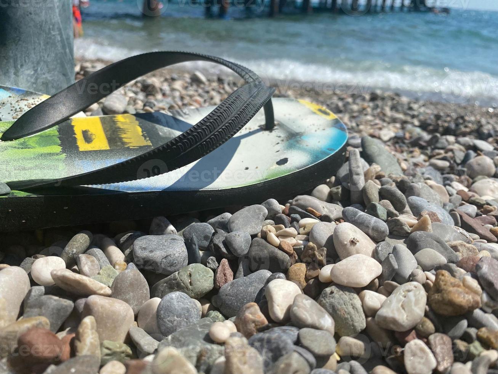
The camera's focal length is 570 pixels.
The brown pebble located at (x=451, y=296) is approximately 2 cm in width.
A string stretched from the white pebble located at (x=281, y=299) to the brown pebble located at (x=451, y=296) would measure 7 cm.
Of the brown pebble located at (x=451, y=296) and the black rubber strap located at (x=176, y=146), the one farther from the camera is the black rubber strap.
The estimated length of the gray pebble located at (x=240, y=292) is 3 cm.
